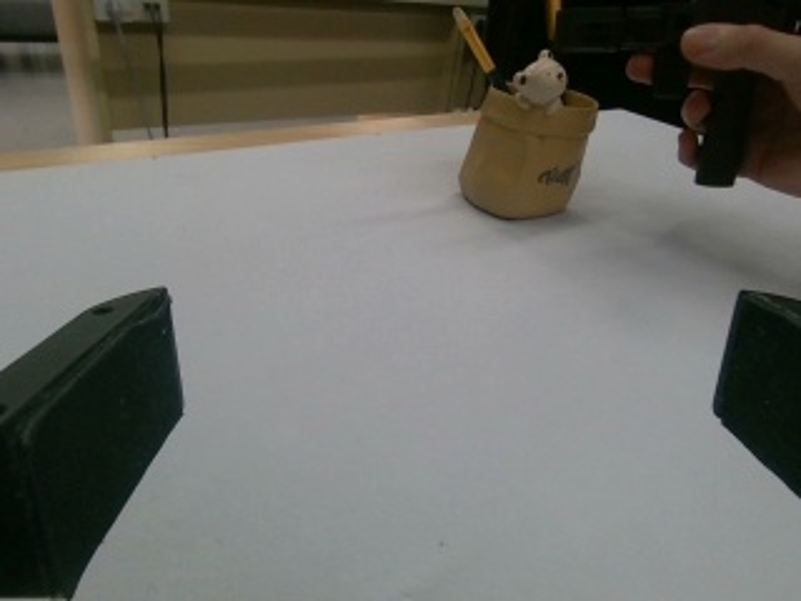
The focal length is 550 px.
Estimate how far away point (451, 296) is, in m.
0.28
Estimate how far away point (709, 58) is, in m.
0.29
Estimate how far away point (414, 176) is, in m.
0.43
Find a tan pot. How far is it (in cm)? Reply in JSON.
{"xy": [521, 169], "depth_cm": 35.3}
